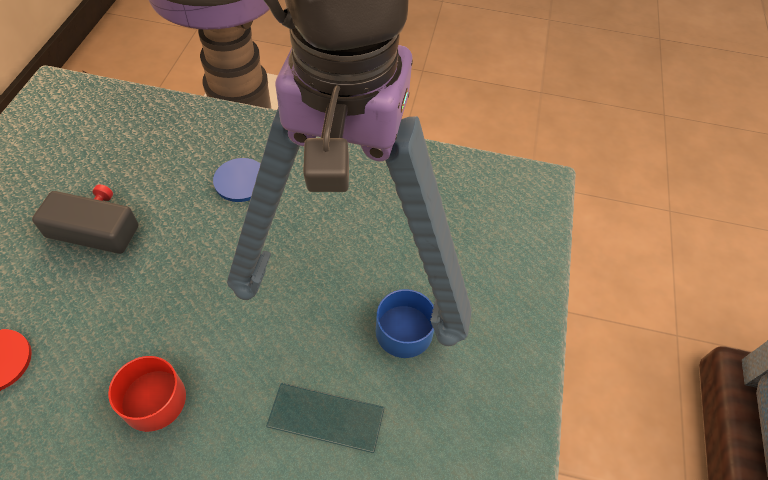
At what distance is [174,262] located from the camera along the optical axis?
880 millimetres

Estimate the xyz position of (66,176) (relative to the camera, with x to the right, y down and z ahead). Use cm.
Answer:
(-51.2, -10.2, 96.2)

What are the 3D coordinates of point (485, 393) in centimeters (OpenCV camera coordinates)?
(13.4, 20.3, 78.8)

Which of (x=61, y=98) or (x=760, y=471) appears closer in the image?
(x=61, y=98)

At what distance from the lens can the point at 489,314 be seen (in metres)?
0.85

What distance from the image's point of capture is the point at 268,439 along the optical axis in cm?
74.3

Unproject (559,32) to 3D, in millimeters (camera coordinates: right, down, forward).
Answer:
(711, -840, 2418)

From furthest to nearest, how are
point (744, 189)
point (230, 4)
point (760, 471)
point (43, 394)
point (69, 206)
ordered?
point (744, 189) → point (760, 471) → point (230, 4) → point (69, 206) → point (43, 394)

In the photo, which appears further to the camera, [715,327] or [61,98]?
[715,327]

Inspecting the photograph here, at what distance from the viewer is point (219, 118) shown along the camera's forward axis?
104.9cm

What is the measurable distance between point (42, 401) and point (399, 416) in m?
0.45

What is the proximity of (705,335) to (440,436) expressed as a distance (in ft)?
4.07

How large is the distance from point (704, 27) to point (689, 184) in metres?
0.91

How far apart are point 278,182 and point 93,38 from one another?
221.7cm

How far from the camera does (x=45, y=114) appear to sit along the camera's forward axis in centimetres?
103.7

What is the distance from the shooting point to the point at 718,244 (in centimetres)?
185.5

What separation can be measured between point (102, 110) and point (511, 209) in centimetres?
72.7

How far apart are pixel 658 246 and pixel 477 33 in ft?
3.66

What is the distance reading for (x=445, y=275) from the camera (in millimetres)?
508

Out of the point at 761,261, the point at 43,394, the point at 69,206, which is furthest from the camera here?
the point at 761,261

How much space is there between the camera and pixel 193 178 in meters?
0.97

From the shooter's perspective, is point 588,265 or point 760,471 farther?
point 588,265

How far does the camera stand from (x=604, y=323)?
1684 millimetres
